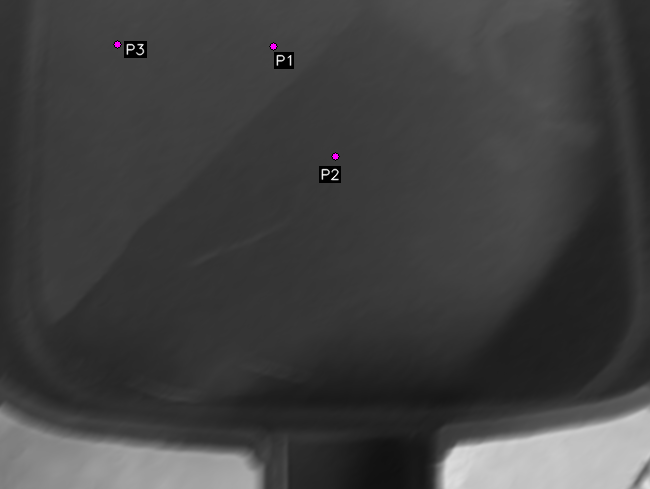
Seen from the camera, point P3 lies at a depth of 5 in.
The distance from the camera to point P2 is 5 in.
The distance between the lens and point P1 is 5 in.
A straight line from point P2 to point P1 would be 1 in long.
